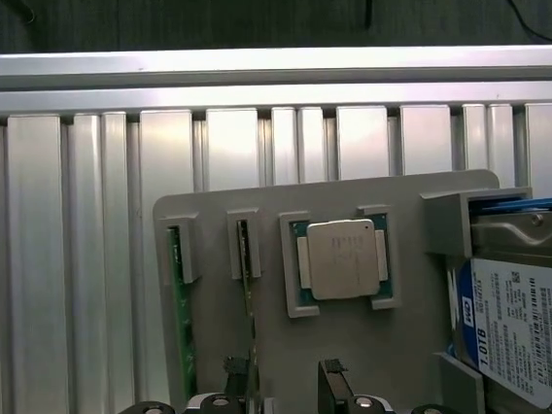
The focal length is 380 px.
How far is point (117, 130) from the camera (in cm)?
23.1
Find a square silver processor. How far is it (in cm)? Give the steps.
Location: (342, 246)
Edges: (340, 221), (346, 297)
Size in pixels = √((346 − 340)² + (297 − 221)²) = 76 px
Actual size ≈ 4.3 cm
Depth = focal length × actual size ÷ size in pixels = 380 × 4.3 ÷ 76 = 21.5 cm
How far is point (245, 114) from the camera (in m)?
0.233
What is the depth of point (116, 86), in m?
0.236
